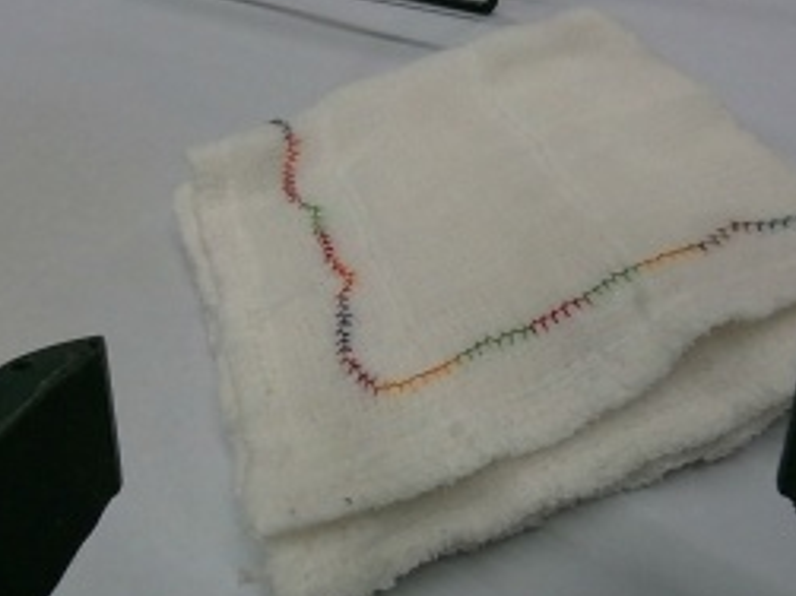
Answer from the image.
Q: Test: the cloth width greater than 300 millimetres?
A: no
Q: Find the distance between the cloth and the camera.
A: 152 millimetres
